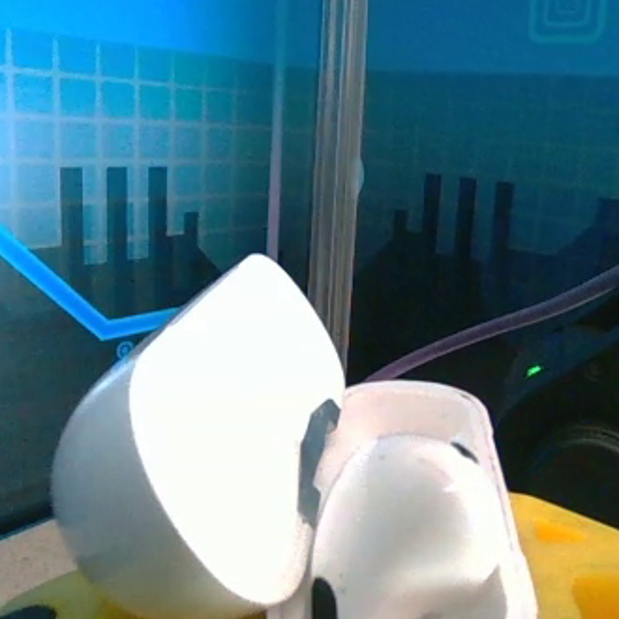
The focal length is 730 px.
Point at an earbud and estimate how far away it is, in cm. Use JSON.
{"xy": [409, 550], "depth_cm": 6.6}
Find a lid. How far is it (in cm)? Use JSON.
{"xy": [237, 387], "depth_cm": 7.2}
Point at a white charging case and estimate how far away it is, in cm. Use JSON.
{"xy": [222, 447], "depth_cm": 6.6}
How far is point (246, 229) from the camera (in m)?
0.778
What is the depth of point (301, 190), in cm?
83.4
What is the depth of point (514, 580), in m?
0.064
